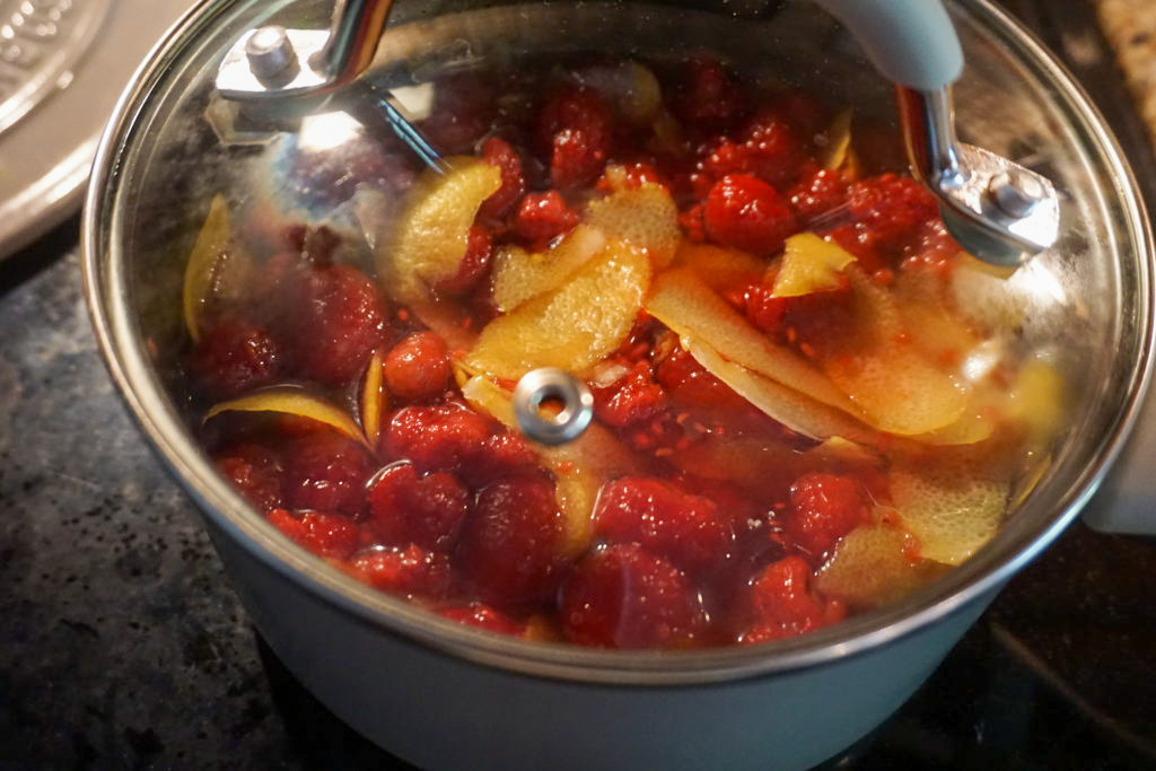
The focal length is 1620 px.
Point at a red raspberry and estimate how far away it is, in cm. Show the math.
Location: (629, 601)
Edge pixels: (561, 594), (702, 607)
Apparent span = √((702 − 561)² + (607 − 594)²) = 142 px
Real span ≈ 2.3 cm
Depth = focal length × real span / apparent span = 1620 × 2.3 / 142 = 26.2 cm
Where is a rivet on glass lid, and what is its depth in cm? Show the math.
Location: (548, 395)
Edge pixels: (514, 391), (589, 420)
Apparent span = √((589 − 514)² + (420 − 391)²) = 80 px
Real span ≈ 1.4 cm
Depth = focal length × real span / apparent span = 1620 × 1.4 / 80 = 28.4 cm
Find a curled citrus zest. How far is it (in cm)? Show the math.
Location: (736, 335)
Edge pixels: (654, 285), (857, 414)
Apparent span = √((857 − 654)² + (414 − 285)²) = 241 px
Real span ≈ 4.3 cm
Depth = focal length × real span / apparent span = 1620 × 4.3 / 241 = 28.9 cm
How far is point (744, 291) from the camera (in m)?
0.298
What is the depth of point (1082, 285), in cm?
28.6
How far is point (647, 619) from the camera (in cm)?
26.0
